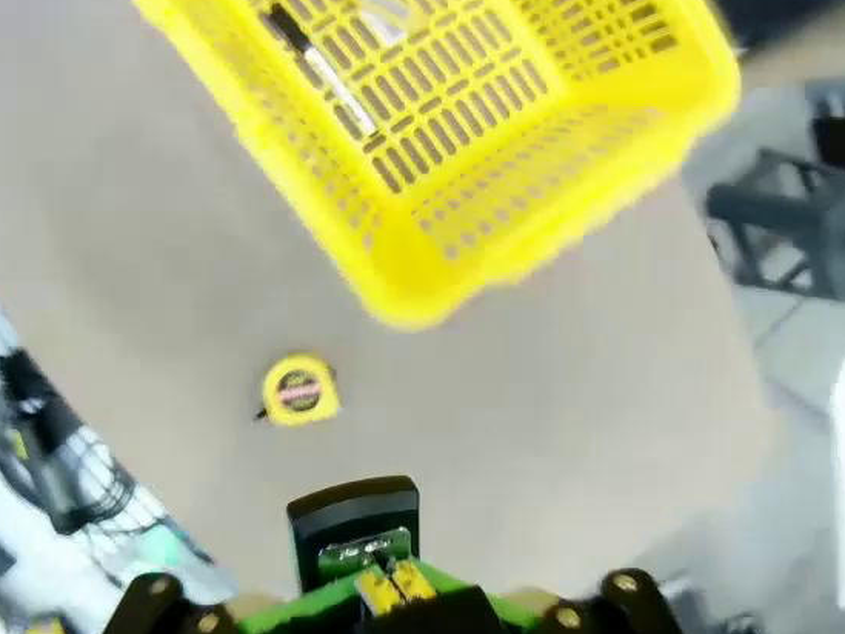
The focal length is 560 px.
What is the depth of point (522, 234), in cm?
27.2
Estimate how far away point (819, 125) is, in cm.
122.4
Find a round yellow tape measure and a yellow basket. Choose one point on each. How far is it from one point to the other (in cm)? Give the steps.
Round yellow tape measure: pixel (299, 382), depth ≈ 47.1 cm
Yellow basket: pixel (528, 111), depth ≈ 41.8 cm
Difference in the image plane ≈ 29.5 cm
Depth difference = 47.1 − 41.8 = 5.3 cm
Distance = √(difference in the image plane² + depth difference²) = √(29.5² + 5.3²) = 30.0 cm
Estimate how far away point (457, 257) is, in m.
0.300
